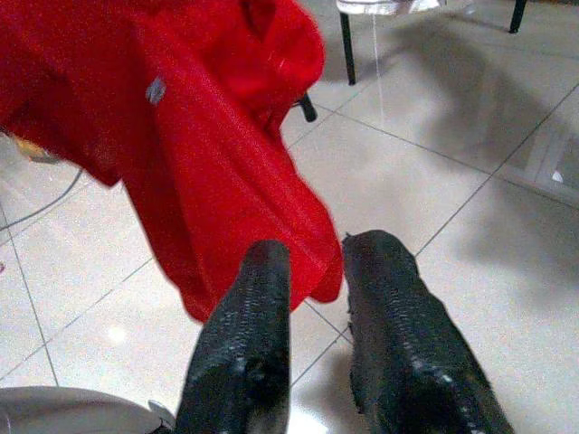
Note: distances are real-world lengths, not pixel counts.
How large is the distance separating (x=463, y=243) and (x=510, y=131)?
35.8 cm

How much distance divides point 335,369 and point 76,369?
649 millimetres

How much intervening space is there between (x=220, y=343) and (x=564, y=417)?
2.510 feet

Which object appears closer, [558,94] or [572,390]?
[572,390]

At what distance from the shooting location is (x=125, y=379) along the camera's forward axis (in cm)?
84.4

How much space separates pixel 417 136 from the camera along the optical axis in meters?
1.027

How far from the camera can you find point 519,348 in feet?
2.171

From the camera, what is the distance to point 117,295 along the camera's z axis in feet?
3.332

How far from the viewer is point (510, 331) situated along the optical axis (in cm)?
68.3

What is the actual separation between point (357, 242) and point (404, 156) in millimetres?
966

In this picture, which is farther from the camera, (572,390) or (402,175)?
(402,175)

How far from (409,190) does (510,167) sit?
24.6cm

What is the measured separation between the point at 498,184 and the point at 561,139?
0.199m

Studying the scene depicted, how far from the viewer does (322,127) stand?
3.886ft

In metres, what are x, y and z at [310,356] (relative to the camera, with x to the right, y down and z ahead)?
(0.045, 0.302, 0.765)

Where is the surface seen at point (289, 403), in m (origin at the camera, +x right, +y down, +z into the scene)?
(0.000, 0.034, 0.064)

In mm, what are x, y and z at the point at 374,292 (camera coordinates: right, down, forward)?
(17, 15, 70)

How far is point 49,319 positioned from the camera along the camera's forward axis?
3.409ft

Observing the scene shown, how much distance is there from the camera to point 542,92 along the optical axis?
0.983 meters

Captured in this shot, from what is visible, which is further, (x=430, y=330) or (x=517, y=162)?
(x=517, y=162)

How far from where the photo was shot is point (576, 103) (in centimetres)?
93.2

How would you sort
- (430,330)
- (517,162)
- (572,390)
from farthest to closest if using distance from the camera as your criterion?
(517,162) > (572,390) > (430,330)

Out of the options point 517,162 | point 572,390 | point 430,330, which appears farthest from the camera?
point 517,162
